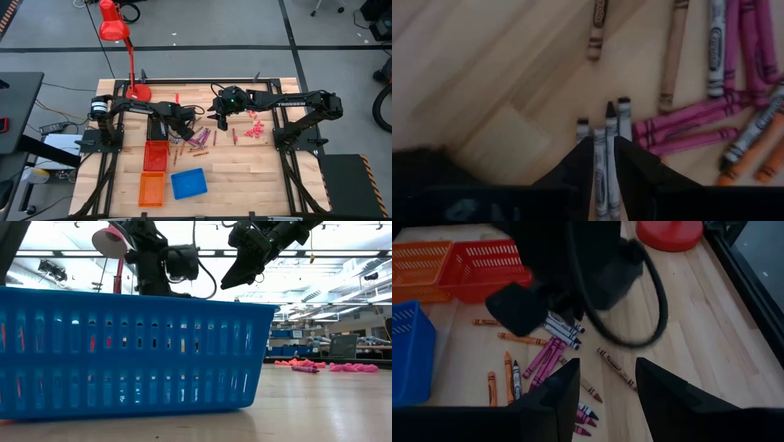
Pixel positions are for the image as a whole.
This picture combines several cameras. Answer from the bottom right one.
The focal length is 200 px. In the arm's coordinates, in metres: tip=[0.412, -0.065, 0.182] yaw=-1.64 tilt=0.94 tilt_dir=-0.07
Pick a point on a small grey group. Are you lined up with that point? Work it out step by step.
Small grey group: at (563, 331)
Going straight down, the gripper lands at: (598, 422)
Gap right in the picture: about -0.055 m
Gap up in the picture: about 0.138 m
Picture right, in the arm's axes = (cos(yaw), sin(yaw)) = (cos(-1.64), sin(-1.64)) = (-0.069, -0.998)
Picture up, in the arm's axes = (-sin(yaw), cos(yaw)) = (0.998, -0.069)
Move = gap right * picture right + gap up * picture up = -0.055 * (-0.069, -0.998) + 0.138 * (0.998, -0.069) = (0.142, 0.045) m
New position = tip + move = (0.412, -0.065) + (0.142, 0.045) = (0.554, -0.020) m
Distance to move = sqrt(0.142^2 + 0.045^2) = 0.149 m
Lined up (within 0.02 m)? 0.149 >= 0.02, so no
